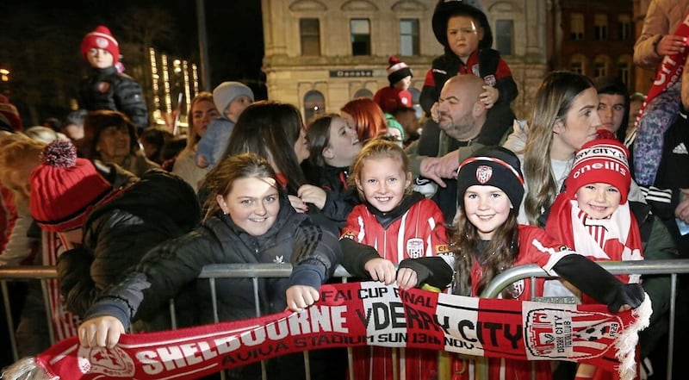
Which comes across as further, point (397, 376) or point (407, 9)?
point (407, 9)

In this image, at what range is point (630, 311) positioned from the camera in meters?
2.19

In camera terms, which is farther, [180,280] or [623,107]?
[623,107]

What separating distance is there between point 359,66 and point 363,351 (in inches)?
1227

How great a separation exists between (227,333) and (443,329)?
99 centimetres

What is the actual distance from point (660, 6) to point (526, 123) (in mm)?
1575

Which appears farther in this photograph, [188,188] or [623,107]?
[623,107]

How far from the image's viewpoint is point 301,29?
32.9 meters

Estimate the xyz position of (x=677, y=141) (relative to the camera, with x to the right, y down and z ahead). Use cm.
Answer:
(217, -32, 338)

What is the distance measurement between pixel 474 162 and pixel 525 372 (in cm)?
113

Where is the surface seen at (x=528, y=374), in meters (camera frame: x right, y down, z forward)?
(0.96, 0.97, 2.71)

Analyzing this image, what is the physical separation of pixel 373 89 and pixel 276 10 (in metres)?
7.78

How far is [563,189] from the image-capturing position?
3096 mm

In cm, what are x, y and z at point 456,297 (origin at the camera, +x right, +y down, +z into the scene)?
(51, 49, 237)

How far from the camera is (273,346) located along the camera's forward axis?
2.44 metres

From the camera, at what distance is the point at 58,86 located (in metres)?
21.3

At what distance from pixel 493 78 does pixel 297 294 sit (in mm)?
3073

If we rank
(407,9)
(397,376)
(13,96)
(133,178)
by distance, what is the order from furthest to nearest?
(407,9) > (13,96) > (133,178) > (397,376)

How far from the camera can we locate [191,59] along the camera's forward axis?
29.2m

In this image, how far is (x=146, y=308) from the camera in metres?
2.46

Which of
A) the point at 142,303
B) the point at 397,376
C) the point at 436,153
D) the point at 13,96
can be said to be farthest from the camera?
the point at 13,96

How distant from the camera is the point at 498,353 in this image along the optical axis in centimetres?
241

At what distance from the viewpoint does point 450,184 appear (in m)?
3.89
